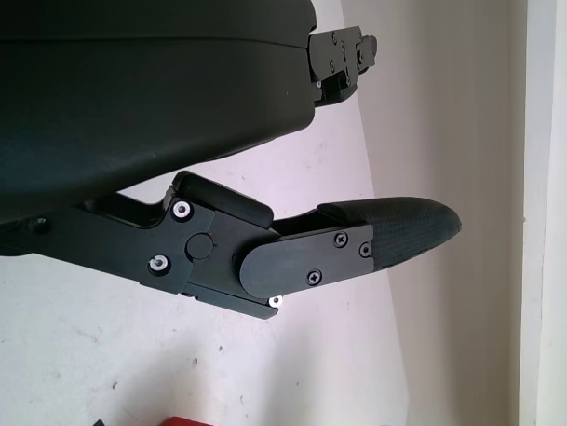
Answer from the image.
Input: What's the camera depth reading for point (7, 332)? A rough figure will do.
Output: About 5 inches.
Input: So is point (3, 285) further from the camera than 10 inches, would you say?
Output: No.
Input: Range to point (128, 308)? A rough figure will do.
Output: About 7 inches.
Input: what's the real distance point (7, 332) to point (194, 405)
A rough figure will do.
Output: About 5 inches.
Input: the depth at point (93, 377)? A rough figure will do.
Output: About 7 inches.
